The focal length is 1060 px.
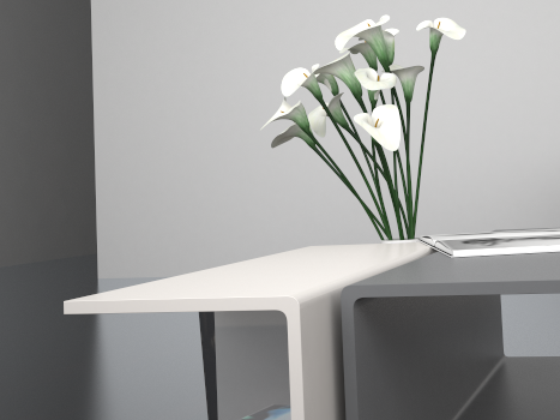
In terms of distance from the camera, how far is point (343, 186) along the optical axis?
5.38 meters

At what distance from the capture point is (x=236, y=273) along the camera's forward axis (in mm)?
1611

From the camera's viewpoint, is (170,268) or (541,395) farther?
(170,268)

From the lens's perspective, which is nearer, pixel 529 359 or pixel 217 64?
pixel 529 359

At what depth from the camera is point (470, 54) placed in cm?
511

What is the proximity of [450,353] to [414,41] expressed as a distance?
11.6 ft

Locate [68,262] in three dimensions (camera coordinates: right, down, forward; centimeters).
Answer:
(-145, 35, 760)

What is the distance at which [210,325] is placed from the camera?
5.52ft

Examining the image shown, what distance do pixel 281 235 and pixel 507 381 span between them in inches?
132

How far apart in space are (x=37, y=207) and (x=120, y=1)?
247 centimetres

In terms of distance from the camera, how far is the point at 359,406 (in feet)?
4.34

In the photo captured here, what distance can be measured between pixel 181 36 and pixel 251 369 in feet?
13.9

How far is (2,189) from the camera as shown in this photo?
7.48 metres

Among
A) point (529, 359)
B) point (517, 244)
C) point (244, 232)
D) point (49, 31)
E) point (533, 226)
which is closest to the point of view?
point (517, 244)

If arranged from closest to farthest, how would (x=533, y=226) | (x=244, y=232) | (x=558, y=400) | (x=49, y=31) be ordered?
(x=558, y=400) → (x=533, y=226) → (x=244, y=232) → (x=49, y=31)

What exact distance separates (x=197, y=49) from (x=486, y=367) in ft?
12.2

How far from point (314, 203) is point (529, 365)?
3.12 meters

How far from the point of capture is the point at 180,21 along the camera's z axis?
224 inches

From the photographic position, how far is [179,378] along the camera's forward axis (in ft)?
8.53

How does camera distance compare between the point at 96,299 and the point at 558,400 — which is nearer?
the point at 96,299

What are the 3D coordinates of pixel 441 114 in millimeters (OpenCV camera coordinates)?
(802, -471, 5179)

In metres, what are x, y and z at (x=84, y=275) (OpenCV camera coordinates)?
(-1.10, 0.36, 6.23)

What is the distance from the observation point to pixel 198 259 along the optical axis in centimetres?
570
